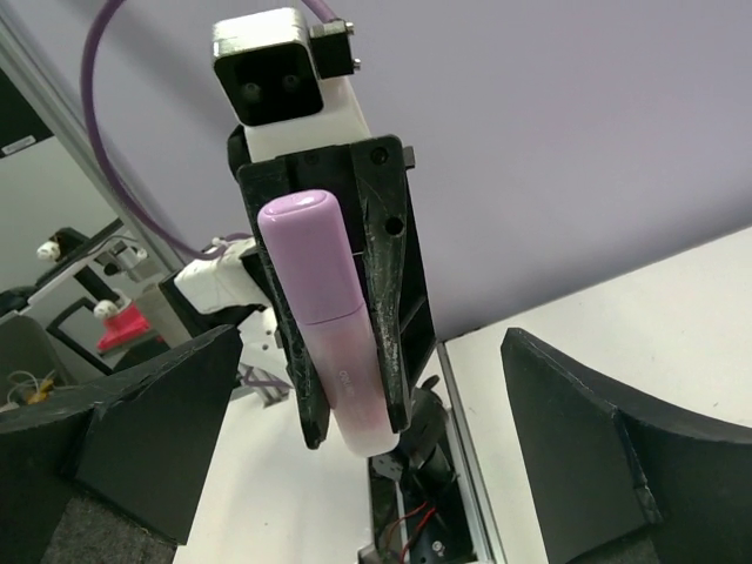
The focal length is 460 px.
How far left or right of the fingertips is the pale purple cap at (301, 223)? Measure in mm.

18 mm left, more or less.

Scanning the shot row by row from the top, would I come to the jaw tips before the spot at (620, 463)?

Yes.

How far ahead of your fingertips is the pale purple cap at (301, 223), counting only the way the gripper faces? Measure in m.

It's 0.012 m.

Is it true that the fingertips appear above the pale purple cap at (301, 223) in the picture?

No.

